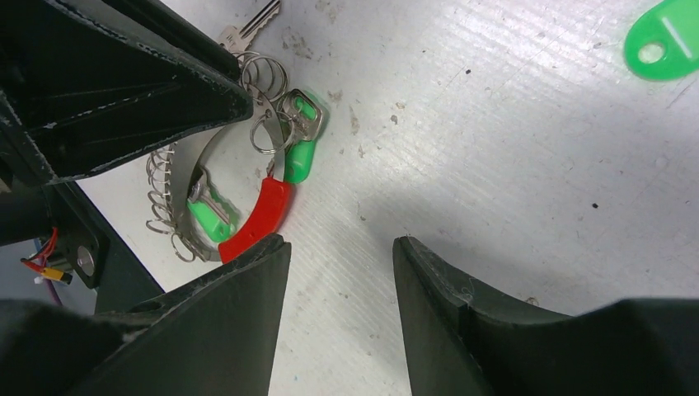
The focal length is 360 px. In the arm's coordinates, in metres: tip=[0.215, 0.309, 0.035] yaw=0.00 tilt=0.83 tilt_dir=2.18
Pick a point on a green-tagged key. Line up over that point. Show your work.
Green-tagged key: pixel (661, 45)
Going straight down, the gripper lands at: (373, 223)
Error right in the image ≈ 0.098 m
Error up in the image ≈ 0.071 m
Image right, in the arm's axes = (cos(yaw), sin(yaw)) = (cos(0.00), sin(0.00)) = (1.000, 0.000)
Image up, in the arm's axes = (-sin(yaw), cos(yaw)) = (0.000, 1.000)
Move = error right · image right + error up · image up = 0.098 · (1.000, 0.000) + 0.071 · (0.000, 1.000) = (0.098, 0.071) m
Target = tip + move = (0.215, 0.309) + (0.098, 0.071) = (0.313, 0.380) m
Distance to move = √(0.098² + 0.071²) = 0.121 m
Already lined up (within 0.02 m)? 0.121 ≥ 0.02, so no
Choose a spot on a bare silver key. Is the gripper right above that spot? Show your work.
Bare silver key: pixel (236, 37)
Going straight down, the gripper lands at: (373, 223)
Error right in the image ≈ -0.086 m
Error up in the image ≈ 0.093 m
Image right, in the arm's axes = (cos(yaw), sin(yaw)) = (cos(0.00), sin(0.00)) = (1.000, 0.000)
Image up, in the arm's axes = (-sin(yaw), cos(yaw)) = (0.000, 1.000)
Move = error right · image right + error up · image up = -0.086 · (1.000, 0.000) + 0.093 · (0.000, 1.000) = (-0.086, 0.093) m
Target = tip + move = (0.215, 0.309) + (-0.086, 0.093) = (0.129, 0.402) m
Distance to move = √((-0.086)² + 0.093²) = 0.127 m
Lined up (within 0.02 m)? 0.127 ≥ 0.02, so no
